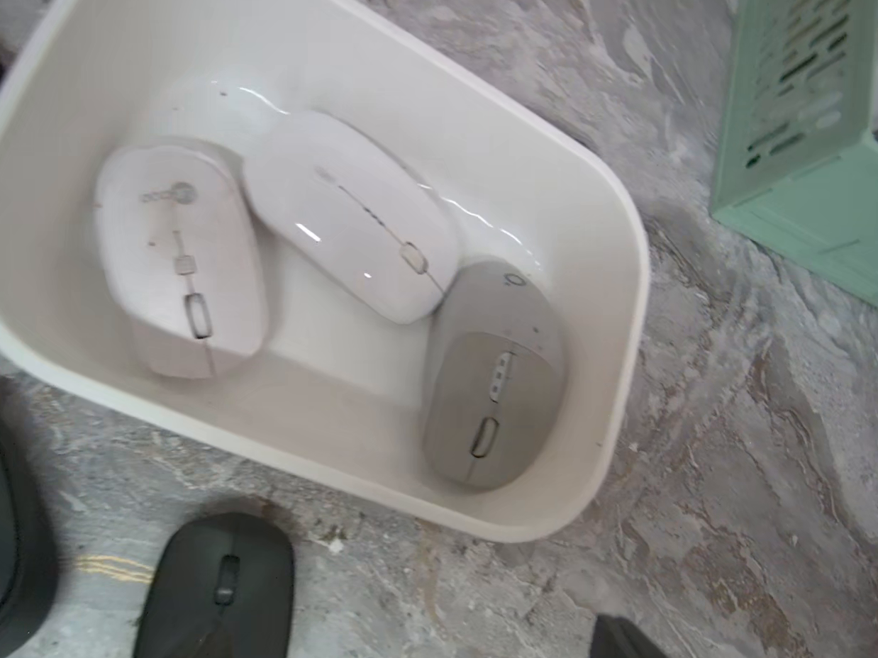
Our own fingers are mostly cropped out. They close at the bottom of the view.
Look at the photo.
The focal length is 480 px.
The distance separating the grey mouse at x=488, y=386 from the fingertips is 14.0 cm.
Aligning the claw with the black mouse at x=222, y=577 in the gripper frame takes 7.9 cm left and 6.7 cm down.
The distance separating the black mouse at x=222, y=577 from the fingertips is 12.7 cm.
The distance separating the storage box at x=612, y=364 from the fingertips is 16.4 cm.
